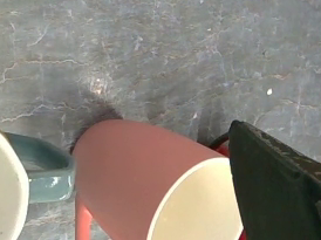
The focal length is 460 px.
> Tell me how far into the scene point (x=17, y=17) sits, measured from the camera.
10.5 inches.
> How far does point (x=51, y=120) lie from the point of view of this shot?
12.0 inches.
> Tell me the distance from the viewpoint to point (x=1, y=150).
6.5 inches.
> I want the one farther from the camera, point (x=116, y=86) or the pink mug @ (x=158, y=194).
Point (x=116, y=86).
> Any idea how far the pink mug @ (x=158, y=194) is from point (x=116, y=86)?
4.3 inches.
